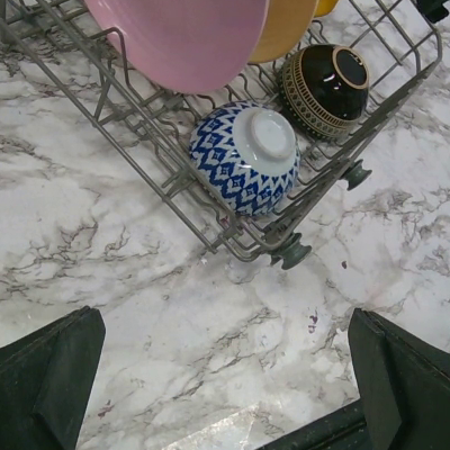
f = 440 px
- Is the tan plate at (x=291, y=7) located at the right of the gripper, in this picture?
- yes
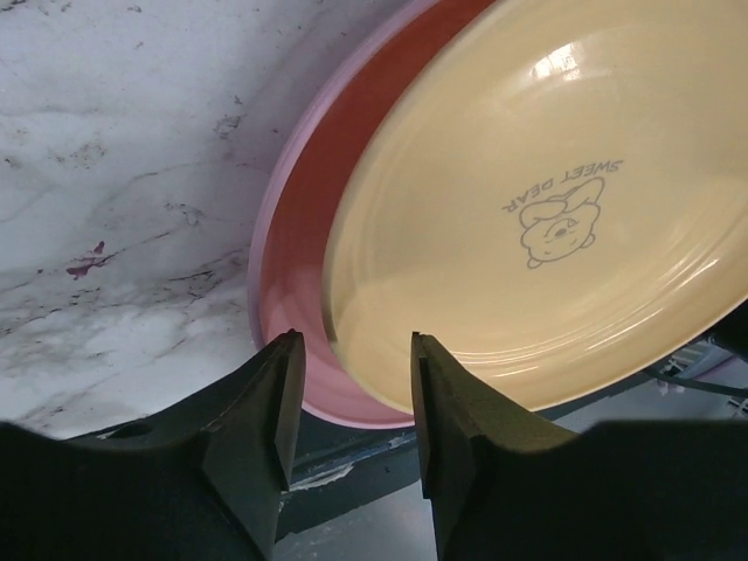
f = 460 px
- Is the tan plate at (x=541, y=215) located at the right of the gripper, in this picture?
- yes
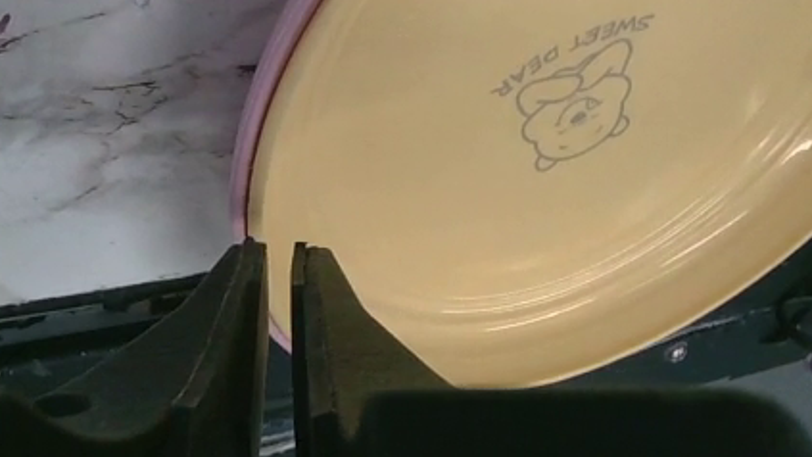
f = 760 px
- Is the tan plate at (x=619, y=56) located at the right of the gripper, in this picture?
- yes
